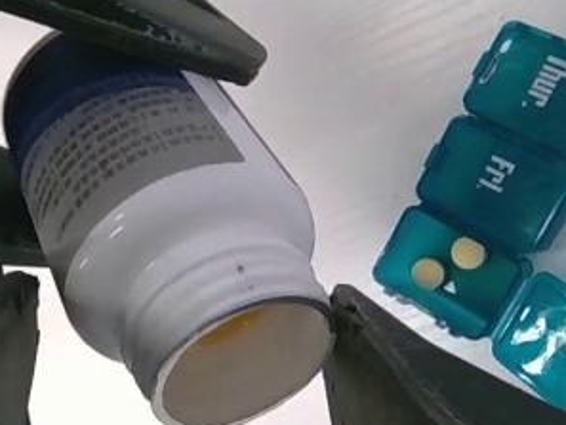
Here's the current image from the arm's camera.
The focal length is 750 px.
Prompt: I want the depth gap: how far behind pixel x=140, y=105 is pixel x=420, y=258 (cm)? Roughly is fine. Just the number.
Response: 9

Prompt: Depth to pixel x=149, y=92, please. Answer in cm. Roughly is fine. Just the number.
Response: 14

Prompt: Depth of pixel x=52, y=220 from the viewer (cm)? Roughly is fine. Just the number.
Response: 14

Prompt: I'd like the distance from the camera to pixel x=96, y=82. Answer in cm. Roughly is fine. Just the number.
Response: 14

Prompt: Report the depth value at pixel x=561, y=315. Answer in cm. Roughly is fine. Just the number.
Response: 21

Prompt: Compute the depth of pixel x=401, y=201 in camera coordinates. Answer in cm. Roughly is fine. Just the number.
Response: 26

Prompt: In three-dimensional space, how far apart are pixel x=401, y=201 and pixel x=561, y=315 (cm)? Roughly is fine. Just the number.
Response: 7

